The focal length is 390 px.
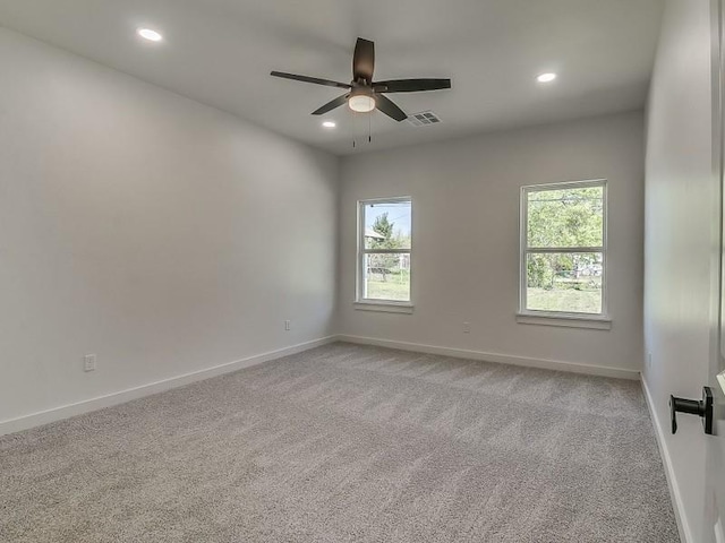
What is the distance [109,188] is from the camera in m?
3.26

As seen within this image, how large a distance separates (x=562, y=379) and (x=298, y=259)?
343 cm

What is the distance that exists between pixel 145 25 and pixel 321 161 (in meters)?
3.10

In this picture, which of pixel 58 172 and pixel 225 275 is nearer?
pixel 58 172

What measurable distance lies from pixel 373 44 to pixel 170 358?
3231 millimetres

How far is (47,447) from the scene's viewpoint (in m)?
2.52

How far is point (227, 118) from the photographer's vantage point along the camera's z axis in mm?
4238

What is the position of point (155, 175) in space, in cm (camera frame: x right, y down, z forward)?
(-191, -88, 359)

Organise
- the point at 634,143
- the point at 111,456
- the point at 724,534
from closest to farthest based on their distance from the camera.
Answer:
the point at 724,534
the point at 111,456
the point at 634,143

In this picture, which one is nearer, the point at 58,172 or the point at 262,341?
the point at 58,172

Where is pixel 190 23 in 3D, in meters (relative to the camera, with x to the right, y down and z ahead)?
(-1.18, -1.71, 2.67)

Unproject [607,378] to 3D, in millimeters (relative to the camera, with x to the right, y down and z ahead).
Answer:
(2612, 1140, 4148)

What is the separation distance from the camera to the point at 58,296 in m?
2.96

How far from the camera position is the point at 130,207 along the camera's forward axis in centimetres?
340

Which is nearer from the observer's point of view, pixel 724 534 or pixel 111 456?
pixel 724 534

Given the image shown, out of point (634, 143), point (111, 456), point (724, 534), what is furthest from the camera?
point (634, 143)

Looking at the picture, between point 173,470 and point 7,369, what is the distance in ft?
5.02

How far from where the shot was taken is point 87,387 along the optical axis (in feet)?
10.3

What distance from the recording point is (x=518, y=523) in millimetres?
1814

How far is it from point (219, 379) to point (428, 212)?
330cm

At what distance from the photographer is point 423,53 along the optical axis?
3.04 meters

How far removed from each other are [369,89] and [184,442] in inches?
108

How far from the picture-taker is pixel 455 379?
160 inches
